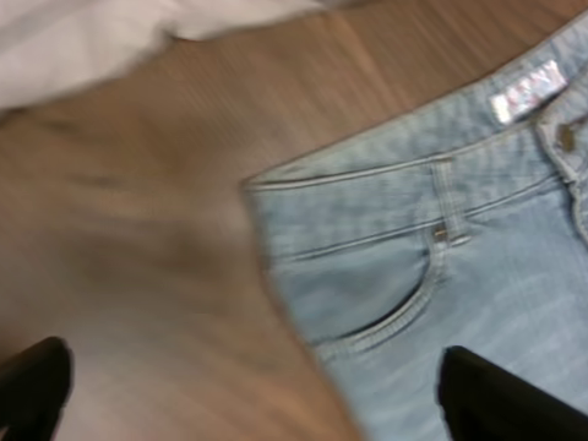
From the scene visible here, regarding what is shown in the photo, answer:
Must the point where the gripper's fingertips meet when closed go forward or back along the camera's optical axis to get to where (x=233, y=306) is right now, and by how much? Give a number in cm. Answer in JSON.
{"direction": "forward", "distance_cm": 13.5}

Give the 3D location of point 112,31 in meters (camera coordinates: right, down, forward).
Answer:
(-0.091, -0.095, 0.192)

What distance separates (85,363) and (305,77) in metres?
0.21

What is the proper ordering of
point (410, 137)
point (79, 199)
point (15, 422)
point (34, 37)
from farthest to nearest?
point (410, 137) → point (79, 199) → point (34, 37) → point (15, 422)

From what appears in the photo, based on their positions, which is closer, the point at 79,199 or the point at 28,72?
the point at 28,72

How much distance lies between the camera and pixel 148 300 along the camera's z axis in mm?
219

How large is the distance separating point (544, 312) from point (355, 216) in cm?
14.4

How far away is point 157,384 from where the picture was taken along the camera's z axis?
0.22 metres

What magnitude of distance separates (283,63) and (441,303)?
17.5cm

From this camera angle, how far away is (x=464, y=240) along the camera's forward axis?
0.26 metres

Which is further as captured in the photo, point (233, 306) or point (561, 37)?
point (561, 37)

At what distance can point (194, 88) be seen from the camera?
0.714 ft

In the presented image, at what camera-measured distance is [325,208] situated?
0.780 feet

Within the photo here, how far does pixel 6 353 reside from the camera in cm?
20.4

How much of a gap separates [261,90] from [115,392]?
192mm

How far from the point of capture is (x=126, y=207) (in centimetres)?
21.4

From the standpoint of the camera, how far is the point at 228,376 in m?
0.23

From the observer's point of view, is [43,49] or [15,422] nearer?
[15,422]

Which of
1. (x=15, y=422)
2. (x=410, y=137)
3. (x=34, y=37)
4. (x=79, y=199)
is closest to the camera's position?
(x=15, y=422)

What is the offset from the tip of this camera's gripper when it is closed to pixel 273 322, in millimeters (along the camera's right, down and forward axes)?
(-3, 27, 141)

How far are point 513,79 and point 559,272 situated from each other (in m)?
0.13

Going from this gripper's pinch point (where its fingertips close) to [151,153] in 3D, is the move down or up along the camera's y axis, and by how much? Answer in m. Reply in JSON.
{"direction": "up", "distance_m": 0.071}

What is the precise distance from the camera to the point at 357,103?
0.781ft

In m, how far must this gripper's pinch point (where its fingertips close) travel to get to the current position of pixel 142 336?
0.15

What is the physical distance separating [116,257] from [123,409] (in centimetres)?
8.9

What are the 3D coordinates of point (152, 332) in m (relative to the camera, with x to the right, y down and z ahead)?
(-0.081, 0.064, 0.221)

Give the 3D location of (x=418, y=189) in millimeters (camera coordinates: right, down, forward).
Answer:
(75, -19, 249)
